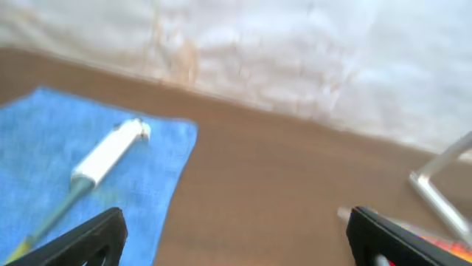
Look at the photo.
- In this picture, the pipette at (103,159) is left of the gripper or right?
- left
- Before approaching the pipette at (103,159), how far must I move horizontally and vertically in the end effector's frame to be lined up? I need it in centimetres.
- left: 17.4 cm, down: 9.1 cm
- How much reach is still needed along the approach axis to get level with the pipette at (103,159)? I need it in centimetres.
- 17.5 cm
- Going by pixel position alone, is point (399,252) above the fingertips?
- no
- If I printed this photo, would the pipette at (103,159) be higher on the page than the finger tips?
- yes
